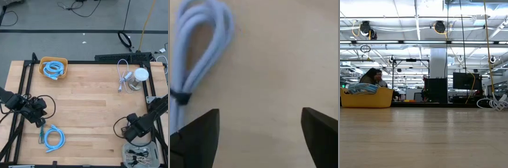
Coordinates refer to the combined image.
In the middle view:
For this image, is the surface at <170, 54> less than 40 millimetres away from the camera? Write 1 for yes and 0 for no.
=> 0
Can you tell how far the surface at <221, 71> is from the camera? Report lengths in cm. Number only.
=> 12.1
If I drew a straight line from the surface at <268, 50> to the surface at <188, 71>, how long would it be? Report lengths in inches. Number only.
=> 2.0
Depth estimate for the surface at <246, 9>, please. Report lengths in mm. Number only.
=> 111
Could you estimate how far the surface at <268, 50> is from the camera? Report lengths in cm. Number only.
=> 12.2
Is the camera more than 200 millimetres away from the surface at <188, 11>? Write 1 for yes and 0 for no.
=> 0
